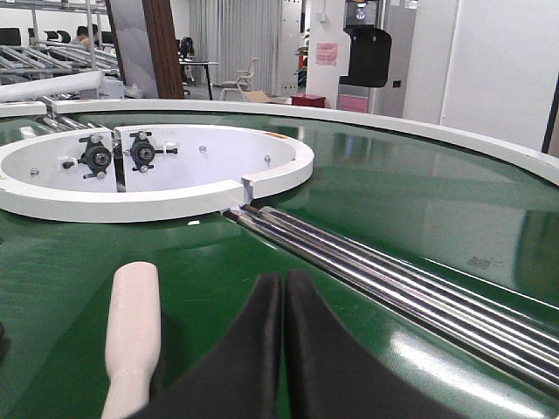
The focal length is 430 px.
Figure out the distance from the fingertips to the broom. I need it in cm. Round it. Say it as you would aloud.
twenty-four centimetres
